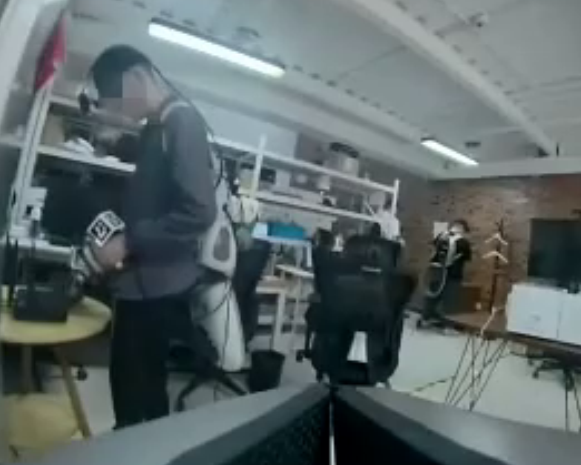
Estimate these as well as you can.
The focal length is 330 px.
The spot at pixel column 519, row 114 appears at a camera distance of 320 centimeters.
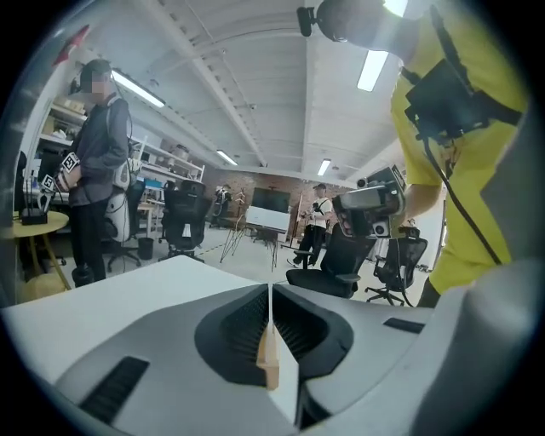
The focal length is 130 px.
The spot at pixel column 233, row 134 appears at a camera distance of 316 centimeters.
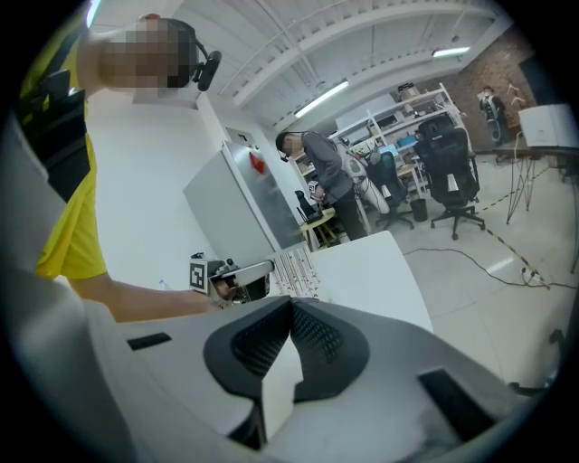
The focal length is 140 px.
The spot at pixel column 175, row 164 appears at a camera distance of 99 centimeters.
